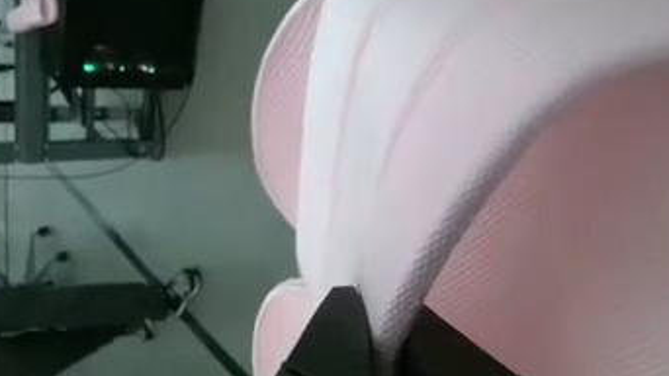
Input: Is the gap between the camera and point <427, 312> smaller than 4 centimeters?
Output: No
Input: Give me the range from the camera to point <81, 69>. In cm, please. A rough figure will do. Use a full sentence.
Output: The distance from the camera to point <81, 69> is 210 centimeters.
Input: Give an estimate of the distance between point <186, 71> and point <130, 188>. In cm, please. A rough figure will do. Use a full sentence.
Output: Taking depth into account, point <186, 71> and point <130, 188> are 81 centimeters apart.
